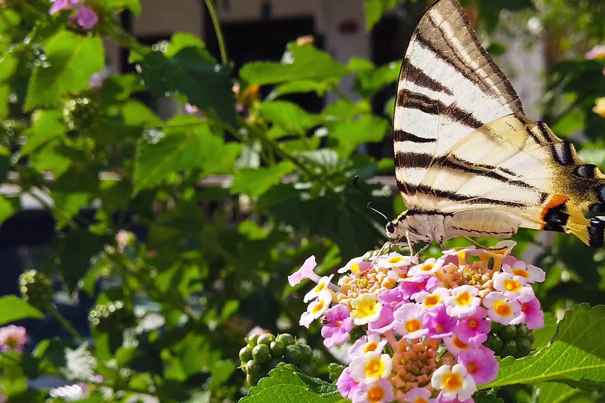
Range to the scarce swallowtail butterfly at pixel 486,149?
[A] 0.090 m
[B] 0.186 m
[B] 0.186 m
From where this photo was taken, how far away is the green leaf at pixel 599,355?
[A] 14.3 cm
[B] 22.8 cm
[A] 14.3 cm
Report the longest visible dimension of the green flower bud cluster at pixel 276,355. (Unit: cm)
1.7 cm
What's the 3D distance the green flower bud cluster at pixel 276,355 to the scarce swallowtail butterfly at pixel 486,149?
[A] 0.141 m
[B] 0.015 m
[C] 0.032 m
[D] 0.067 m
[D] 0.067 m
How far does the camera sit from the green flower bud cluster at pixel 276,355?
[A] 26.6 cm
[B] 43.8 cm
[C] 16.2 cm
[C] 16.2 cm
